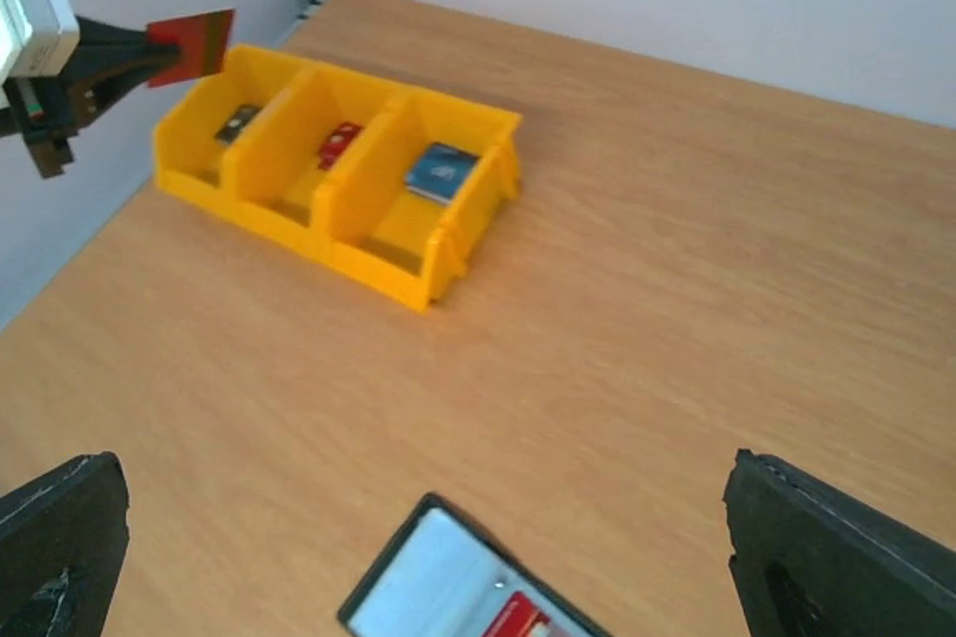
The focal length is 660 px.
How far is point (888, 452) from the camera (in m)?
0.41
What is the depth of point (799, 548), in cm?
7.6
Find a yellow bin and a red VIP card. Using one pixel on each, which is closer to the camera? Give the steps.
Yellow bin: at (352, 218), depth: about 58.8 cm
Red VIP card: at (201, 35), depth: about 40.5 cm
Compare the depths: 40.5 < 58.8
Closer: red VIP card
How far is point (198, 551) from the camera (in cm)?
49.9
